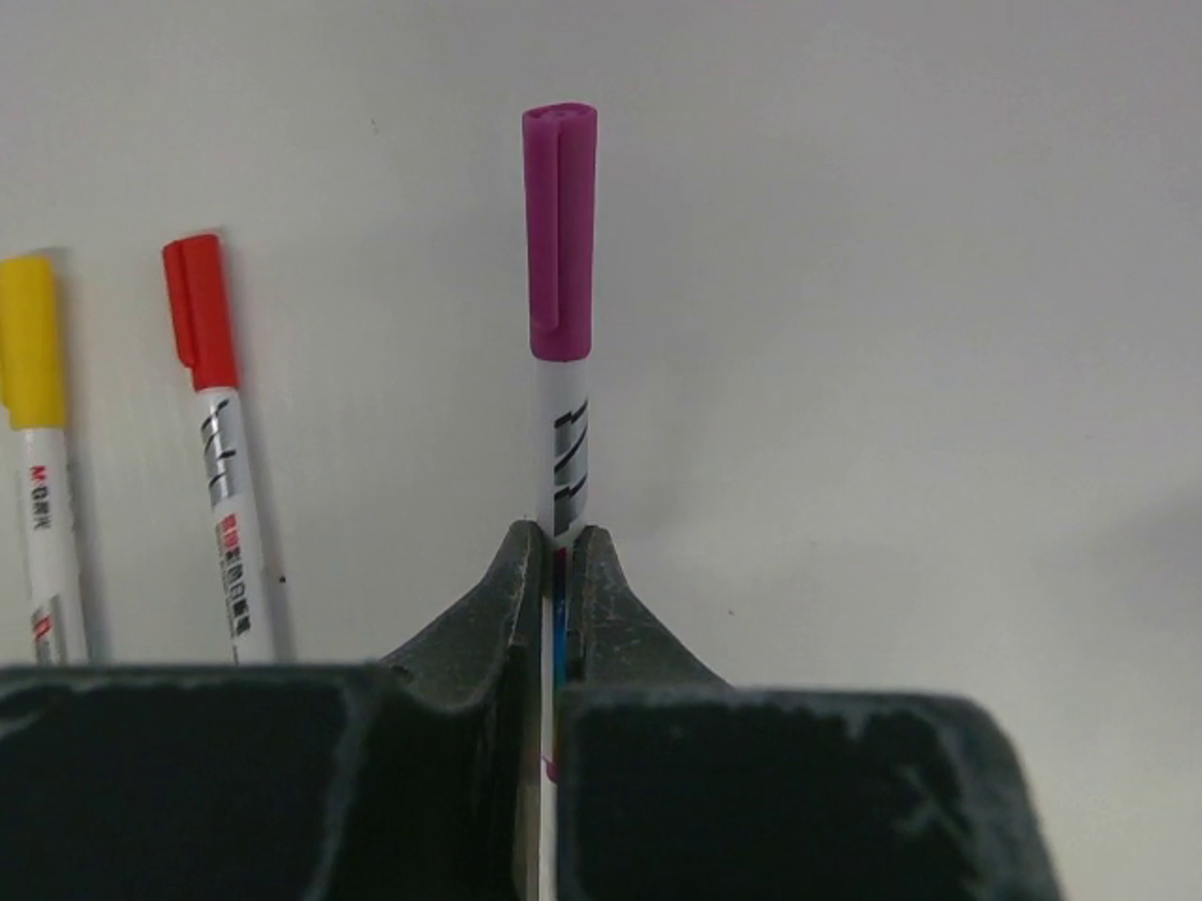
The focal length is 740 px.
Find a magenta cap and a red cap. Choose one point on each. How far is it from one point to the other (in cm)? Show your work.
Magenta cap: at (556, 132), depth ≈ 11.3 cm
Red cap: at (190, 258), depth ≈ 19.0 cm
Difference across the image ≈ 10.0 cm
Depth difference = 19.0 - 11.3 = 7.7 cm
Straight-line distance = √(difference across the image² + depth difference²) = √(10.0² + 7.7²) = 12.6 cm
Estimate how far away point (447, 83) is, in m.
0.226
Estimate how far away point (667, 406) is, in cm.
23.8
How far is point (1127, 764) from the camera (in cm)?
28.6
